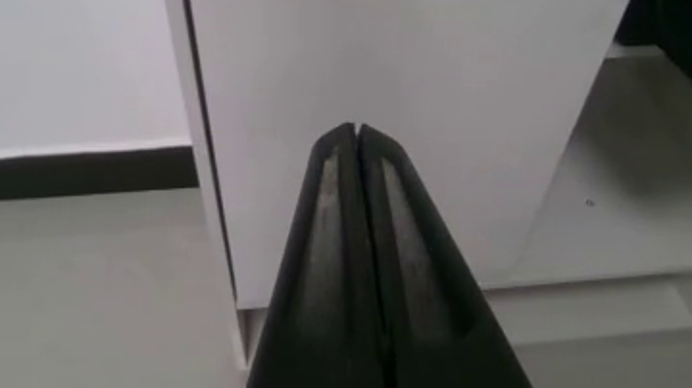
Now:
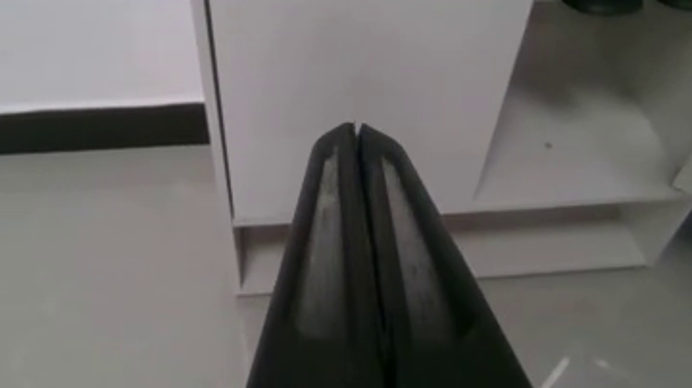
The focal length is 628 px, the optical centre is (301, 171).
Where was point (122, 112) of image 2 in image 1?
[111, 157]
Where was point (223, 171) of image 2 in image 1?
[219, 257]
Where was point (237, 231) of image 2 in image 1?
[240, 311]
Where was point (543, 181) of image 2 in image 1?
[587, 249]
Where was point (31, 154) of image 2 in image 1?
[14, 202]
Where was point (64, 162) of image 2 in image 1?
[49, 211]
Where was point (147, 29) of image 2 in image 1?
[136, 70]
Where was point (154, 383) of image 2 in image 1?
out of view
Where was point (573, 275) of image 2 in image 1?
[616, 343]
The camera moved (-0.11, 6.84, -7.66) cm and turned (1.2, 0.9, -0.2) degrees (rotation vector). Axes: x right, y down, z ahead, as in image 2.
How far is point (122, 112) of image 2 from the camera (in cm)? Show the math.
Match in image 1: (111, 157)
Lens distortion: small
With the camera's turn undone = (111, 157) rotated by (-1.2, -0.9, 0.2) degrees = (100, 169)
Parallax in y = 169 − 112 = 57 px
Pixels from centre = 169 − 171 = -2 px
Depth = (focal length × move down − pixels from centre × move ahead) / parallax = (628 × 6.84 − (-2) × (-7.66)) / 57 = (4295.52 − 15.32) / 57 = 4280.2 / 57 = 75.1 cm
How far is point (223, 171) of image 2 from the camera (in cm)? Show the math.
Match in image 1: (219, 257)
Lens distortion: small
With the camera's turn undone = (219, 257) rotated by (-1.2, -0.9, 0.2) degrees = (208, 270)
Parallax in y = 270 − 171 = 99 px
Pixels from centre = 270 − 171 = 99 px
Depth = (focal length × move down − pixels from centre × move ahead) / parallax = (628 × 6.84 − 99 × (-7.66)) / 99 = (4295.52 − (-758.34)) / 99 = 5053.86 / 99 = 51.0 cm
